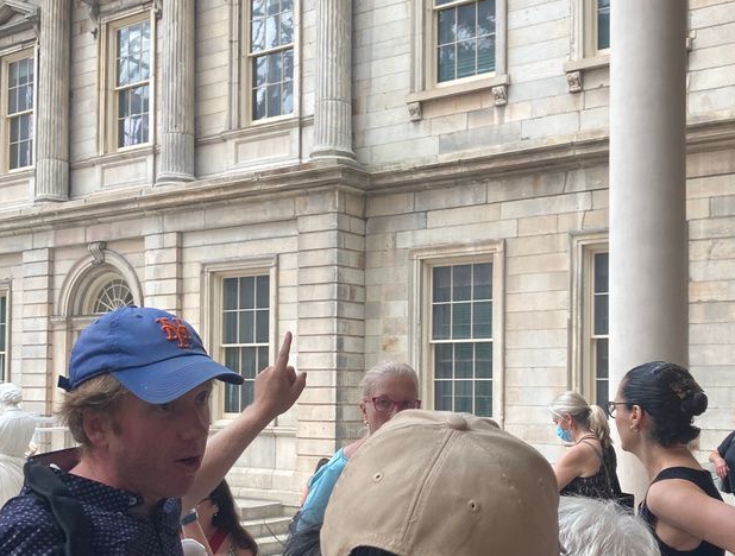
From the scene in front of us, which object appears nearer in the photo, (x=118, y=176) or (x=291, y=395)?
(x=291, y=395)

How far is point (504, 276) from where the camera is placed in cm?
1457

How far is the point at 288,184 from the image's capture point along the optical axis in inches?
631

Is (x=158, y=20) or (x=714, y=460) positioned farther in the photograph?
(x=158, y=20)

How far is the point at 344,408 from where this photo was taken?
15.5 meters

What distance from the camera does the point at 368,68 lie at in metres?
16.2

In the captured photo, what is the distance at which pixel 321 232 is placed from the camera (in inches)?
619

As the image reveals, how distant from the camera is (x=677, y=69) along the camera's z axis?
6.70 metres

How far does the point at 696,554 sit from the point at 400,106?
514 inches

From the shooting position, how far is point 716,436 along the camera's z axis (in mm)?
12193

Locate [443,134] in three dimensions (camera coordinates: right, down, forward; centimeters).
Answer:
(108, -204, 1531)

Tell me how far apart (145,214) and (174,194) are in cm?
98

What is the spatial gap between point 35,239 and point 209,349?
4.88 meters

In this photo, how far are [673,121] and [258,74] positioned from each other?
38.8 ft

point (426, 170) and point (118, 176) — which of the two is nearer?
point (426, 170)

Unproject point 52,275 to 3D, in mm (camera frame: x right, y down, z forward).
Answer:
(-5819, -56, 19953)

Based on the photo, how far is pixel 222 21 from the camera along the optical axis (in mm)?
17895

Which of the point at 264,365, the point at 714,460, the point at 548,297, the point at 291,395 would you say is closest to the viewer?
the point at 291,395

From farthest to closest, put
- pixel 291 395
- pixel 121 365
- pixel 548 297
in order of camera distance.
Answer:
pixel 548 297 > pixel 291 395 > pixel 121 365

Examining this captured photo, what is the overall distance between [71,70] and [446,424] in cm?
1994

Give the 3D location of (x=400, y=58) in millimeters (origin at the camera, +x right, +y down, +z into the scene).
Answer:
(482, -3234, 15821)

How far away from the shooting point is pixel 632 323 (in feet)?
21.5

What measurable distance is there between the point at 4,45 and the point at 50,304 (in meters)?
5.58
